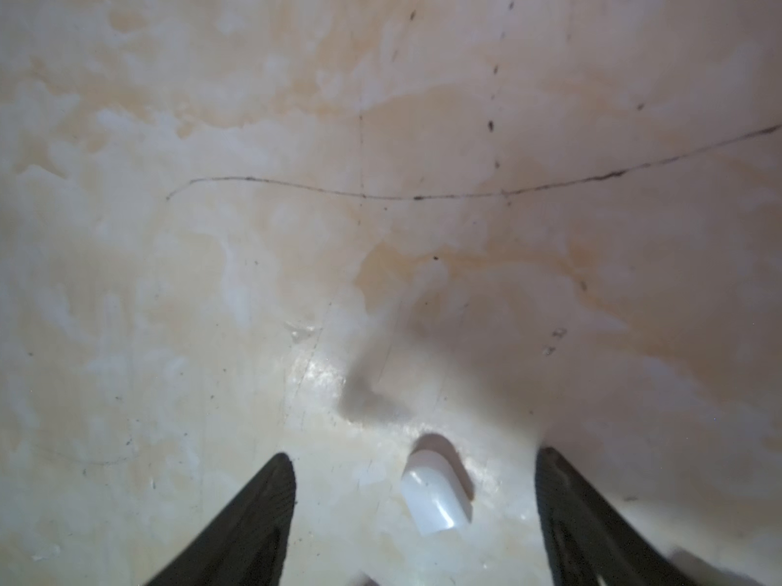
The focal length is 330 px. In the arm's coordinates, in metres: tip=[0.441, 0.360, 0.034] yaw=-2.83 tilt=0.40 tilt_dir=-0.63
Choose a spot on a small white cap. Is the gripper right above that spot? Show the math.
Small white cap: pixel (433, 493)
Where the gripper would land: (422, 446)
Gap right in the image ≈ 0.005 m
Gap up in the image ≈ -0.012 m
Image right, in the arm's axes = (cos(yaw), sin(yaw)) = (cos(-2.83), sin(-2.83)) = (-0.952, -0.307)
Image up, in the arm's axes = (-sin(yaw), cos(yaw)) = (0.307, -0.952)
Move = gap right × image right + gap up × image up = 0.005 × (-0.952, -0.307) + (-0.012) × (0.307, -0.952) = (-0.008, 0.010) m
Target = tip + move = (0.441, 0.360) + (-0.008, 0.010) = (0.433, 0.370) m
Distance to move = √((-0.008)² + 0.010²) = 0.013 m
Lined up (within 0.02 m)? 0.013 < 0.02, so yes
